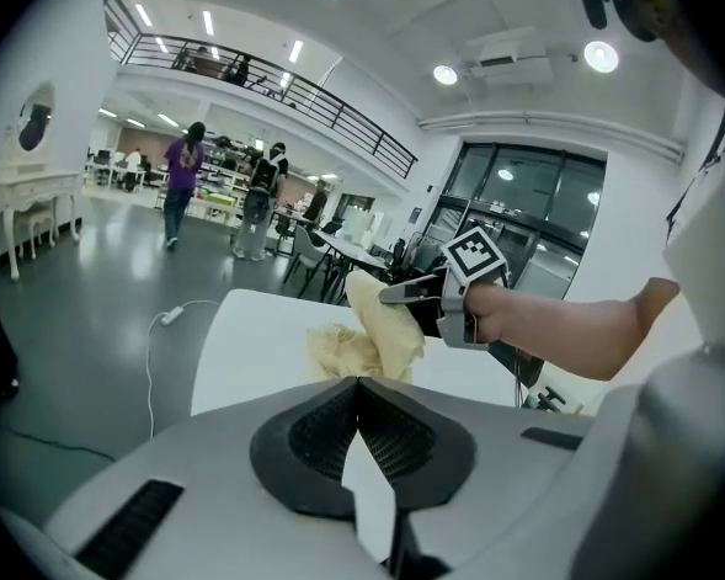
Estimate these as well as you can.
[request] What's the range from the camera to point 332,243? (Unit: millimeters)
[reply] 2035 mm.
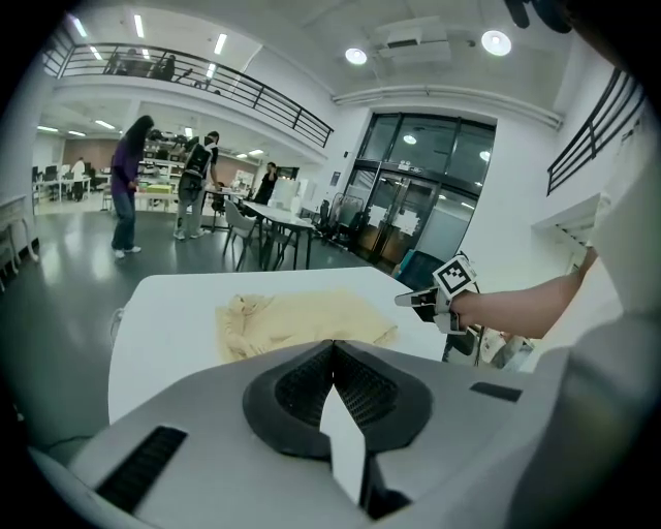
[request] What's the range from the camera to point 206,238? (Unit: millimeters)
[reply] 2213 mm.
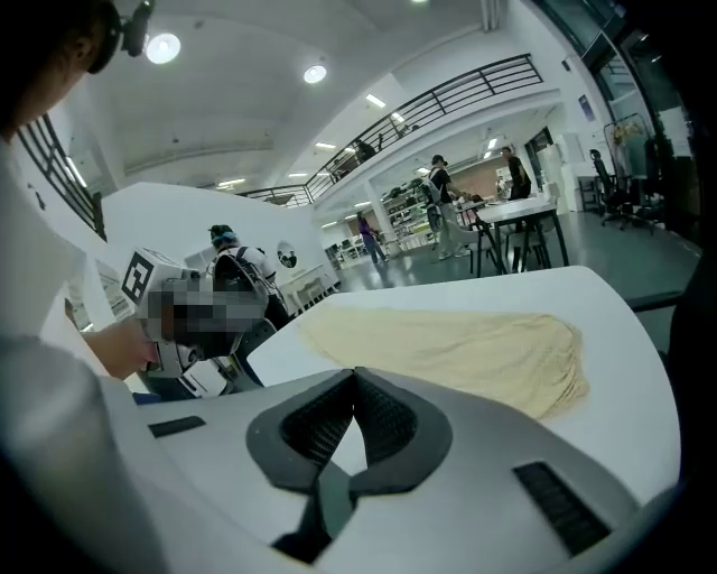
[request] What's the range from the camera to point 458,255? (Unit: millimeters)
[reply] 2752 mm.
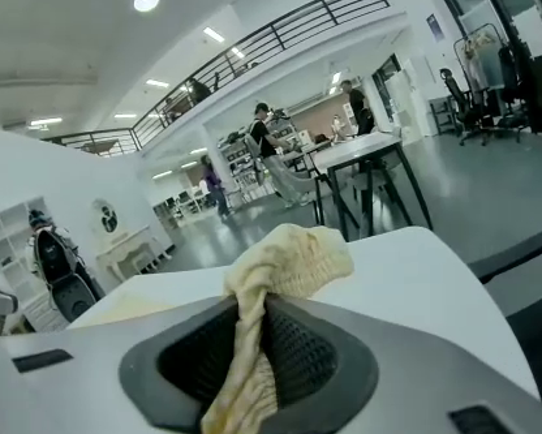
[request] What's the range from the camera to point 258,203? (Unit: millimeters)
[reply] 4727 mm.
